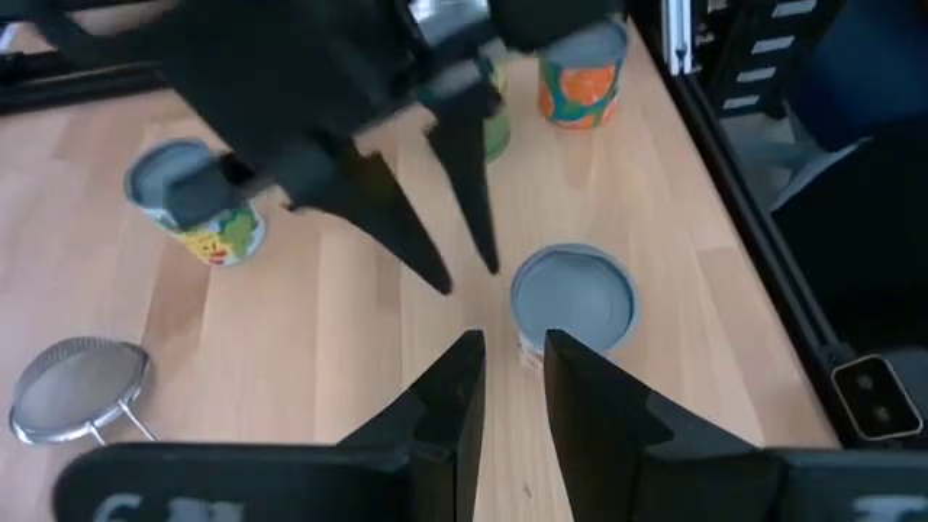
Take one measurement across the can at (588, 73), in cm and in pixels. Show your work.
Real size ~ 5.6 cm
Endpoints: (539, 71), (619, 75)
Size in the image = sqrt((619 - 539)**2 + (75 - 71)**2) = 80 px
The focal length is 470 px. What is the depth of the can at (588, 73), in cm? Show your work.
Distance from the camera = focal length * real size / size in the image = 470 * 5.6 / 80 = 32.9 cm
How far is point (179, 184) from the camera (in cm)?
18.3
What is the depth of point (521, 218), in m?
0.33
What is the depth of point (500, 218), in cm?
33.4
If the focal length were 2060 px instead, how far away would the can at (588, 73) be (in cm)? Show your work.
Distance from the camera = focal length * real size / size in the image = 2060 * 5.6 / 80 = 144.2 cm
